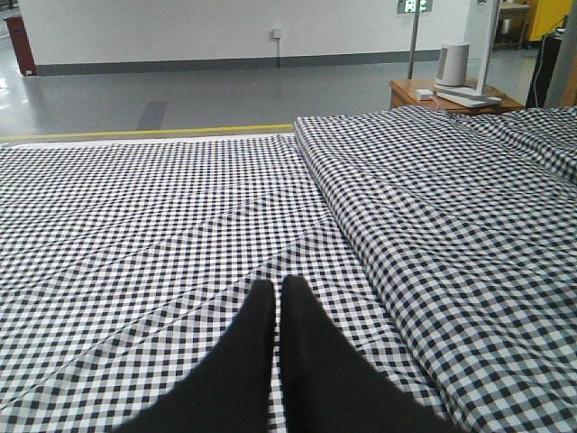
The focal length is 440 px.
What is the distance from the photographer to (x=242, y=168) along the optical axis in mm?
1277

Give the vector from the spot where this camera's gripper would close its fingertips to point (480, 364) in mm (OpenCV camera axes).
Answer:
(243, 172, 425)

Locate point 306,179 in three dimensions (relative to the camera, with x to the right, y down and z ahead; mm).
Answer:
(72, -48, 1187)

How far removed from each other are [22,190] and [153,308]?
0.655 metres

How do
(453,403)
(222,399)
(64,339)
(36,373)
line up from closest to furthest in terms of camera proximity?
(222,399), (453,403), (36,373), (64,339)

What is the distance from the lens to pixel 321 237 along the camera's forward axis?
936 mm

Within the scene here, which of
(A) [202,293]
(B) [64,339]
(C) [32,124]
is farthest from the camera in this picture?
(C) [32,124]

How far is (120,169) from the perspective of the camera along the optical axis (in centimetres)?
129.4

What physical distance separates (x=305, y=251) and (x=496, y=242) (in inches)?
13.60

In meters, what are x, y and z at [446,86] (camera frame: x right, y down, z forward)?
(0.719, -0.483, 1.938)

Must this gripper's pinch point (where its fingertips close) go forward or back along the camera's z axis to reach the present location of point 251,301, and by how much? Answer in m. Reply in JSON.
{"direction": "back", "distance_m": 0.021}

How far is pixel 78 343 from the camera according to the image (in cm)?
69.8

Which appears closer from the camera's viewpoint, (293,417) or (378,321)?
(293,417)

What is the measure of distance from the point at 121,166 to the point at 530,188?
3.457ft

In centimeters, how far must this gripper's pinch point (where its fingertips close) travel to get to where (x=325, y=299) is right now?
67.6

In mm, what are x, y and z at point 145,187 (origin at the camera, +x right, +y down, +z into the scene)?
(-357, -29, 1184)

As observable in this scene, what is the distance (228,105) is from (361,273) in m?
3.000

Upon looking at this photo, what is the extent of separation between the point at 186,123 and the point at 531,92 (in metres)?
2.193

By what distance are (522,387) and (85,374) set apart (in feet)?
1.872

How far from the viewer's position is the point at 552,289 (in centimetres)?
63.9

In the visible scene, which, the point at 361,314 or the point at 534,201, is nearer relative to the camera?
the point at 361,314

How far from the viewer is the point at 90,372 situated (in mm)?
647

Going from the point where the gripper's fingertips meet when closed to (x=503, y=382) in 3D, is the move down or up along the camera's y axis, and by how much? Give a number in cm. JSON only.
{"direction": "down", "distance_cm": 18.3}

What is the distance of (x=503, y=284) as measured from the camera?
0.659 m

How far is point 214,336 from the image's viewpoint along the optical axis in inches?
27.89

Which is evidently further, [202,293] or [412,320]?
[202,293]

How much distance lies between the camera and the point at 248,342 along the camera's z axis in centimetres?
8.4
